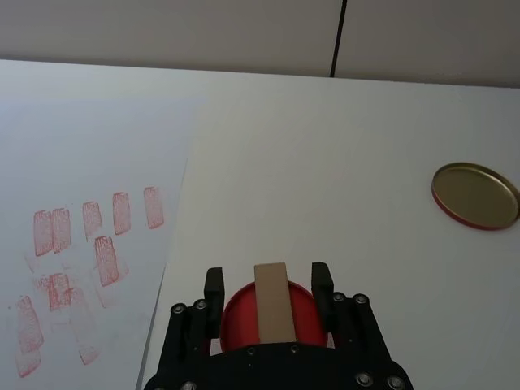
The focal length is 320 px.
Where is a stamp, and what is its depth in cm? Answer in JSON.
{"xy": [275, 302], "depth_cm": 15.6}
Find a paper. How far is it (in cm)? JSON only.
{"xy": [90, 163], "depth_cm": 28.5}
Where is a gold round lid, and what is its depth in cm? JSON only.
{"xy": [475, 195], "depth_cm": 25.4}
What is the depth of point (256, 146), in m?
0.30
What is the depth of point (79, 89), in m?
0.35
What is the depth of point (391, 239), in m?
0.23
